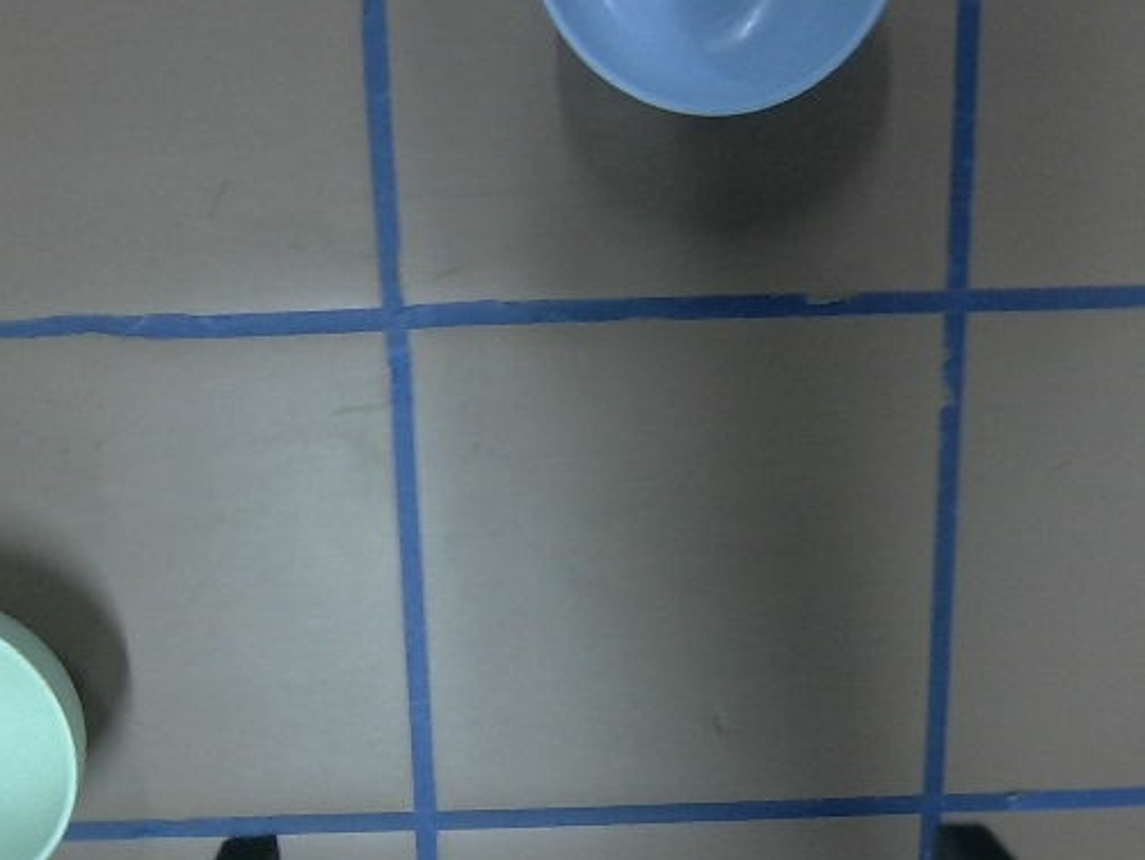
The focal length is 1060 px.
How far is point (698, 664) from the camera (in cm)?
49.1
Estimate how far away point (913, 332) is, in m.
0.461
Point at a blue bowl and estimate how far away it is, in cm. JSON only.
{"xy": [709, 17], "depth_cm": 42.2}
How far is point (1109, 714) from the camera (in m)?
0.502
